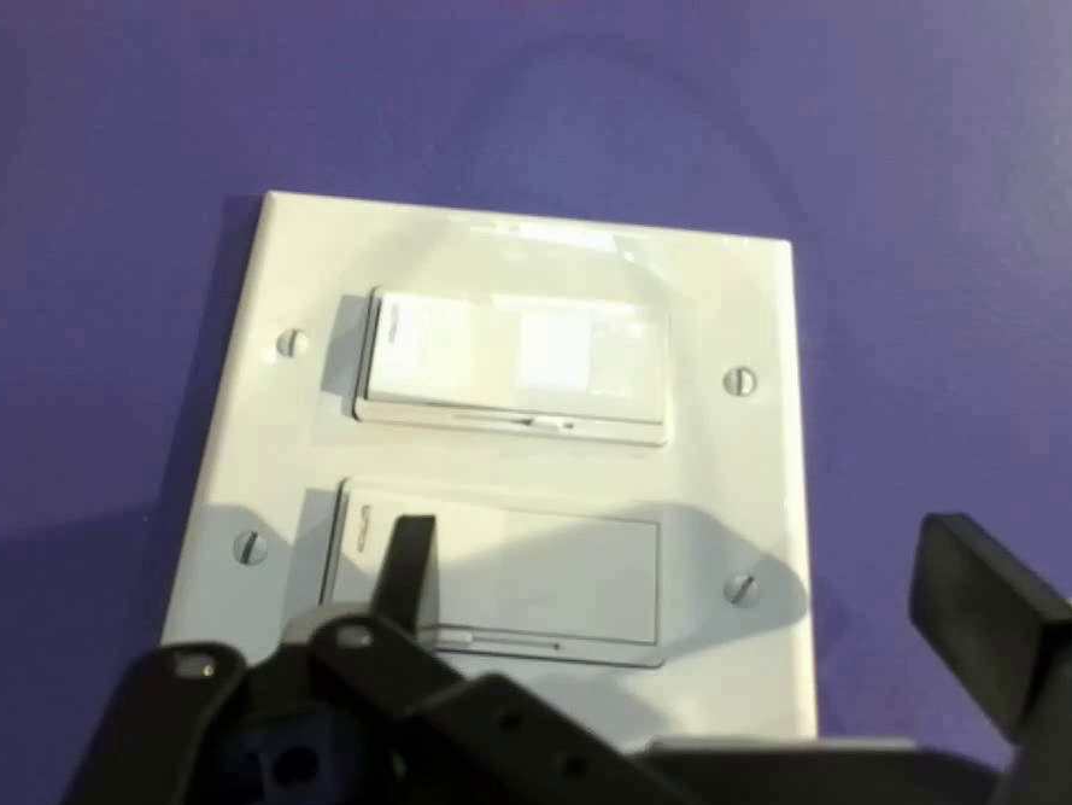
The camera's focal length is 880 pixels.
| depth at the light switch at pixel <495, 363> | 190 millimetres. |
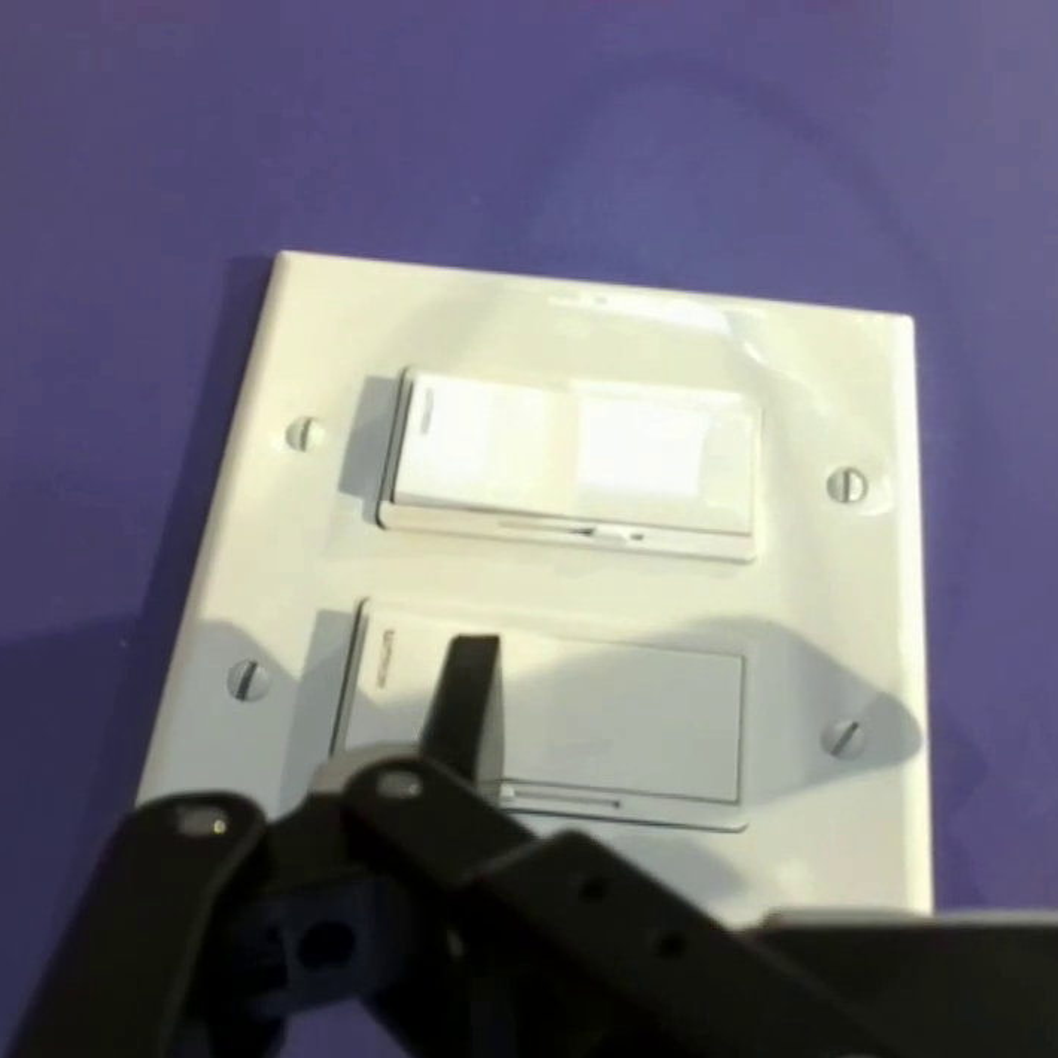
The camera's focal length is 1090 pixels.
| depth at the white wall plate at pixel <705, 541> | 188 millimetres. |
